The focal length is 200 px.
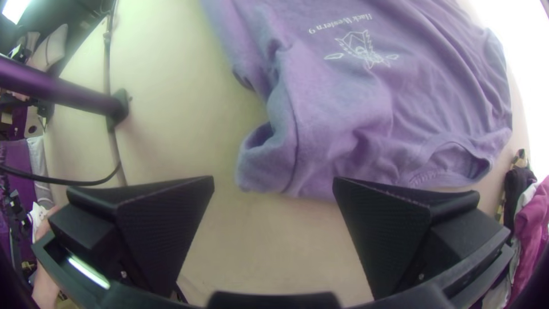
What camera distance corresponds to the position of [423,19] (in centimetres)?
18.3

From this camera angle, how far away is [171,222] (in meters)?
0.064

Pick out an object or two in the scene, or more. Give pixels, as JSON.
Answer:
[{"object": "sleeve", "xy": [269, 163]}]

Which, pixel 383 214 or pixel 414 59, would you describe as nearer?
pixel 383 214

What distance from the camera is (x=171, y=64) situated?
0.205 metres

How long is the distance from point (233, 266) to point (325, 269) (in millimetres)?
99

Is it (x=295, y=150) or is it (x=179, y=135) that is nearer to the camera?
(x=295, y=150)

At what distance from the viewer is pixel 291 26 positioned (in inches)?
7.71

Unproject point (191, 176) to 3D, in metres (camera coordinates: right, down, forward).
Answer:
(-0.087, 0.047, 0.188)

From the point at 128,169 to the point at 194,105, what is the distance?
127mm

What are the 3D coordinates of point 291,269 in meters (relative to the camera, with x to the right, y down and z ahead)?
(0.017, 0.145, 0.169)

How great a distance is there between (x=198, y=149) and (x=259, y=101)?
0.261 feet

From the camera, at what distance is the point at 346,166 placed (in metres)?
0.148

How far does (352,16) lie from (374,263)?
23.5cm

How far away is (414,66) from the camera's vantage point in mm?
173

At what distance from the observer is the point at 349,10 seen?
0.627ft

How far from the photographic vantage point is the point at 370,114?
0.485ft

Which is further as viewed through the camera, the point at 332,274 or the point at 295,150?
the point at 332,274
